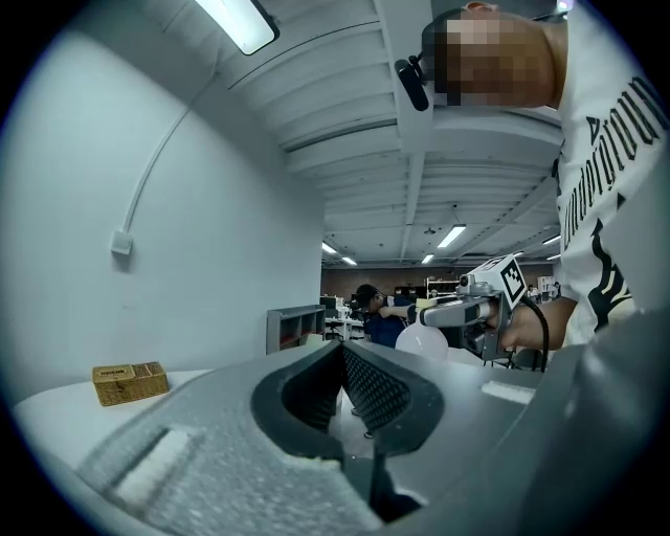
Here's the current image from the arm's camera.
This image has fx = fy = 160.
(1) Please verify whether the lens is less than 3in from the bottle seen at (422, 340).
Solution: no
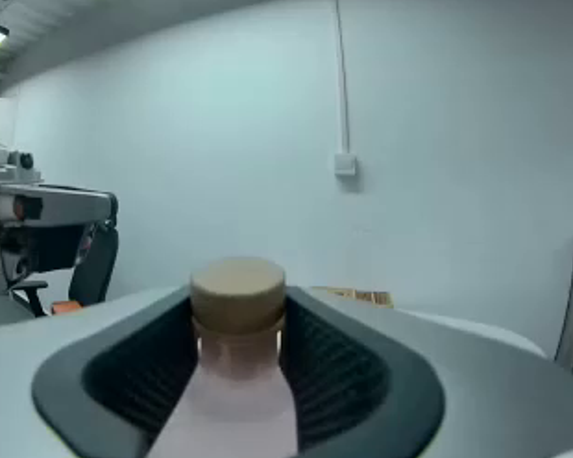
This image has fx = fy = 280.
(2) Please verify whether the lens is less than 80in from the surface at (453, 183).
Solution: yes
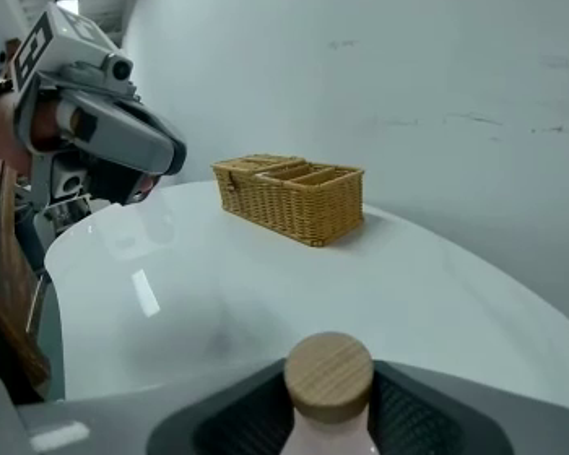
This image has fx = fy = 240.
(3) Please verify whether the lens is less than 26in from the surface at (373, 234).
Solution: yes
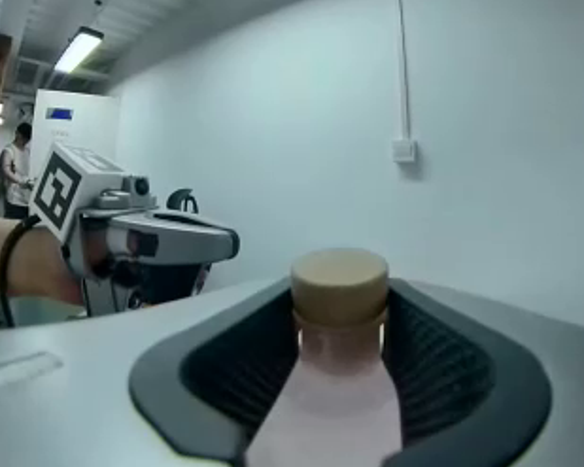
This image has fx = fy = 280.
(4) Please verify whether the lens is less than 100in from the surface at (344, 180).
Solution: yes
